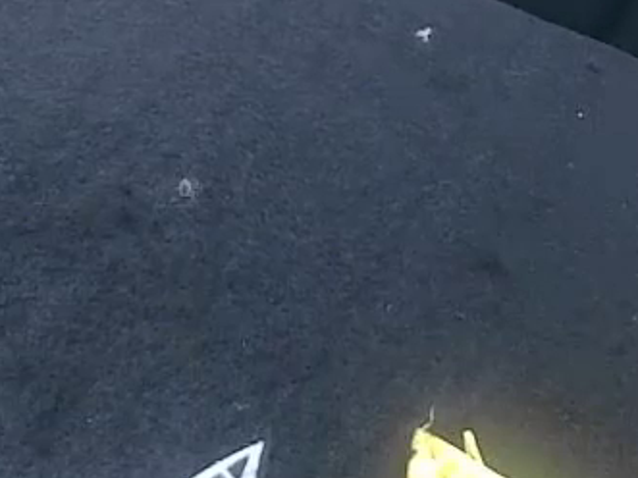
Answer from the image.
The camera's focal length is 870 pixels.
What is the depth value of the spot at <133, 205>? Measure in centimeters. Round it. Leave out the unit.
30

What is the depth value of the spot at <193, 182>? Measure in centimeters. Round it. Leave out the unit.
31

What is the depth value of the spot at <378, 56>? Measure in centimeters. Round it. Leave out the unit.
40

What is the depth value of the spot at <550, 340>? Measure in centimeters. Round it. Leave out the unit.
29

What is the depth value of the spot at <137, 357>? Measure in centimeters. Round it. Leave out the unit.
25

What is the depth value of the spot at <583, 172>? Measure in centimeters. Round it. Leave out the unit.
36

